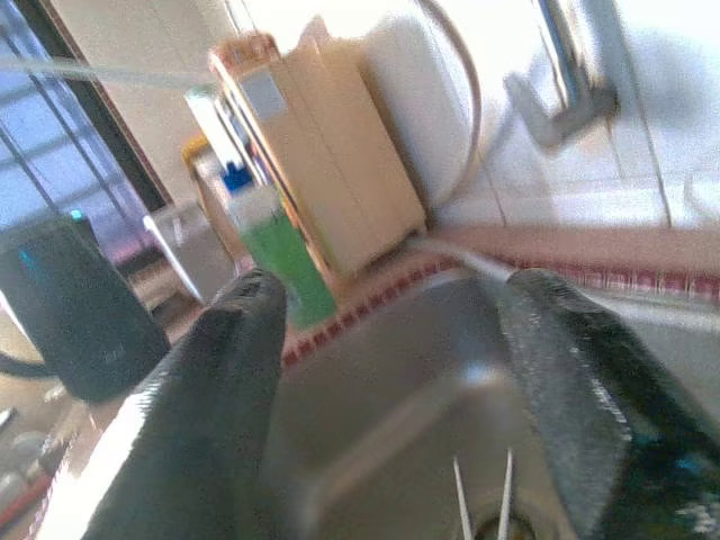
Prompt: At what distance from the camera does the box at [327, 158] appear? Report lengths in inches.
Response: The camera is 21 in from the box at [327, 158].

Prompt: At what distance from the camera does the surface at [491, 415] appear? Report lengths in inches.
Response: The camera is 18 in from the surface at [491, 415].

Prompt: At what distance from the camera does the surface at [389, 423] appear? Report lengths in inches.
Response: The camera is 20 in from the surface at [389, 423].

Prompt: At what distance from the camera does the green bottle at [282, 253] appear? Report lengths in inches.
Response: The camera is 19 in from the green bottle at [282, 253].

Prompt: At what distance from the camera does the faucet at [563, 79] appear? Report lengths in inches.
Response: The camera is 12 in from the faucet at [563, 79].

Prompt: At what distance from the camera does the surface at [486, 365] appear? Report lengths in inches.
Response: The camera is 19 in from the surface at [486, 365].

